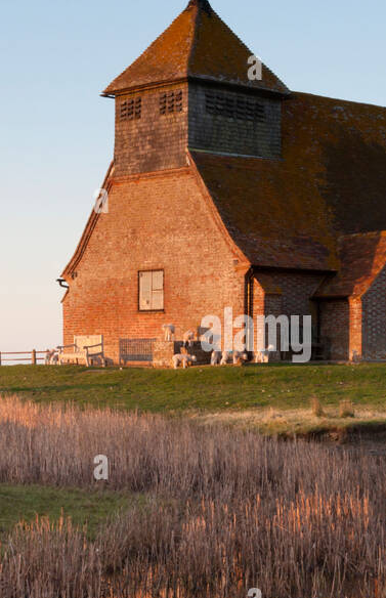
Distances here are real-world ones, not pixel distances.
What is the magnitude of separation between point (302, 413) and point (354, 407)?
2210mm

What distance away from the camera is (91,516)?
51.4 ft

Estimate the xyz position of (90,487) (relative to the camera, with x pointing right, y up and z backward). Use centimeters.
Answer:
(-163, -301, -1810)

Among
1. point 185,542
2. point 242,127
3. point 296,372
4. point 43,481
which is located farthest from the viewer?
point 242,127

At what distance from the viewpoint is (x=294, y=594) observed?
12322 millimetres

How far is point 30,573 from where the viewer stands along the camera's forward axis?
12.0 meters

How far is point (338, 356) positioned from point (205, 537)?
25.2m

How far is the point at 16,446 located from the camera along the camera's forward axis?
19.9 meters

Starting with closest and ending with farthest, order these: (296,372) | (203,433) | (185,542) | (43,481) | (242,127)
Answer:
(185,542), (43,481), (203,433), (296,372), (242,127)

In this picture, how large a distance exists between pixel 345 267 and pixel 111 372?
8.71 metres

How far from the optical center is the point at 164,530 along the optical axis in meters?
14.2

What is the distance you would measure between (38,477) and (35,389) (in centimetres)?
1611

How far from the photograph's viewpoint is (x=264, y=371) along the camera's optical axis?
3486 centimetres

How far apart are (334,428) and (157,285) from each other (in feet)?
54.9

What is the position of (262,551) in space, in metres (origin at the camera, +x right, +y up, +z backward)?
(0.83, -3.02, -13.45)

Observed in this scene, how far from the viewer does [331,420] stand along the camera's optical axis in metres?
25.7

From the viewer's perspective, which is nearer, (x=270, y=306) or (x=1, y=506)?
(x=1, y=506)

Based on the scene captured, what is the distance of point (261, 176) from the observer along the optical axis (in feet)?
134

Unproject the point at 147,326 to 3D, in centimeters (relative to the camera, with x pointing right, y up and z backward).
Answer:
(-161, -98, -4110)

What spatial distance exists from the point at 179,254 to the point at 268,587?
90.7 ft

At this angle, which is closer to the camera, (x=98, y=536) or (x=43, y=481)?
(x=98, y=536)

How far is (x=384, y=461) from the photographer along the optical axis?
846 inches

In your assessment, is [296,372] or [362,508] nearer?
[362,508]
